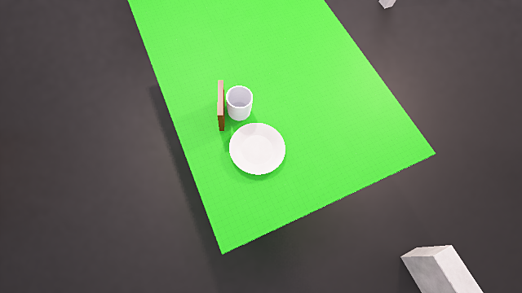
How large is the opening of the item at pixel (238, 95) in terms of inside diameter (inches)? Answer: around 3.7 inches
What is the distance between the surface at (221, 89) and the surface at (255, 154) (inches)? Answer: around 11.3 inches
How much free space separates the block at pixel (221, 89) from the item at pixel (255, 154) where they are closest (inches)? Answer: around 1.8 inches
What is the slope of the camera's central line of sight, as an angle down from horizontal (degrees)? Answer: around 66 deg
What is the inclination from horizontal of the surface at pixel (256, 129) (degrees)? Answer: around 25 deg
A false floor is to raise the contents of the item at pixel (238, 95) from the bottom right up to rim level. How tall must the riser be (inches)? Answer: around 4.1 inches
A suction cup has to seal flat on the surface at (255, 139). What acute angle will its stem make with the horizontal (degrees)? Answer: around 89 deg
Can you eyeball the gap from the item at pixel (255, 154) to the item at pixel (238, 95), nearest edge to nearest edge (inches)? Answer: around 1.3 inches
